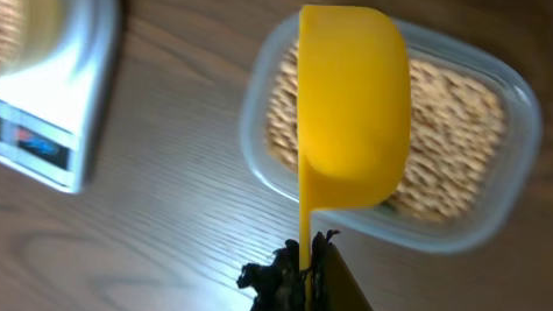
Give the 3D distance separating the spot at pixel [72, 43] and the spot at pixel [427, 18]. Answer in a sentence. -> The real-world distance between the spot at pixel [72, 43] and the spot at pixel [427, 18] is approximately 26.8 centimetres.
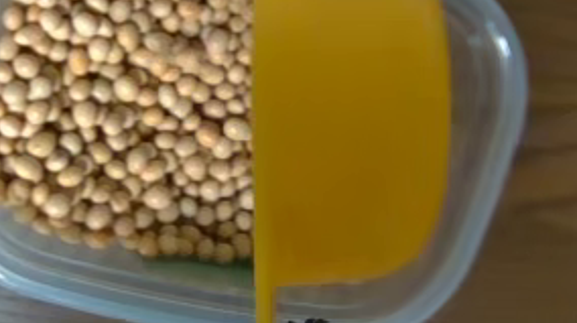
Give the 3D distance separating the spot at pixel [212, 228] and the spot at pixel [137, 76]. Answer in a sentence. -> The real-world distance between the spot at pixel [212, 228] and the spot at pixel [137, 76] is approximately 5.2 centimetres.
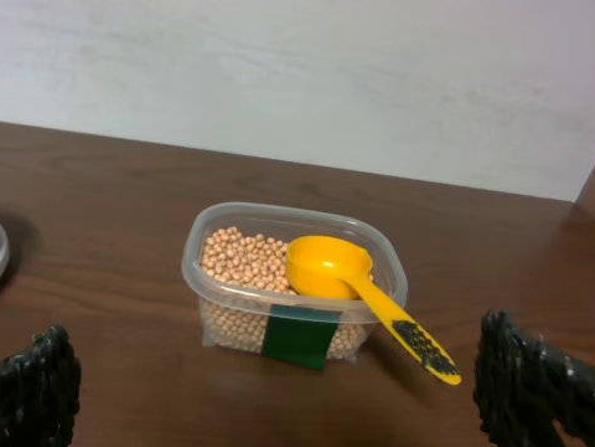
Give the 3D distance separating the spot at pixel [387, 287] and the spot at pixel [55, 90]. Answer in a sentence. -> The real-world distance between the spot at pixel [387, 287] and the spot at pixel [55, 90] is approximately 51.6 centimetres.
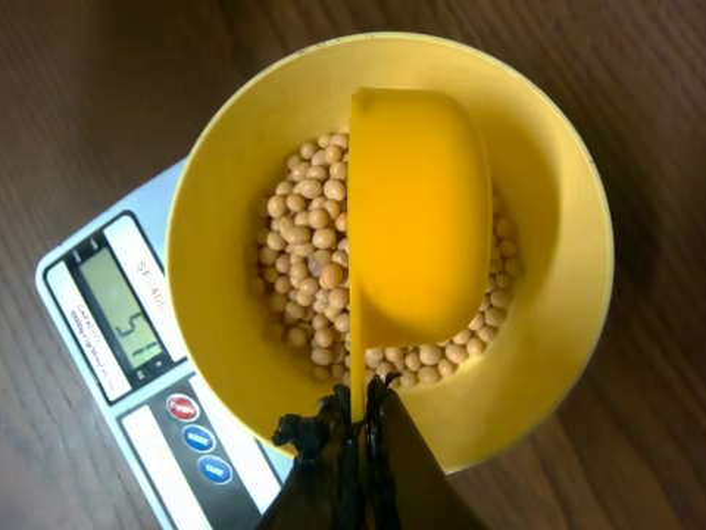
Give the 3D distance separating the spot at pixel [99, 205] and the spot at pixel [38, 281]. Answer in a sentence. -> The real-world distance between the spot at pixel [99, 205] and the spot at pixel [38, 281] is approximately 4.3 centimetres.
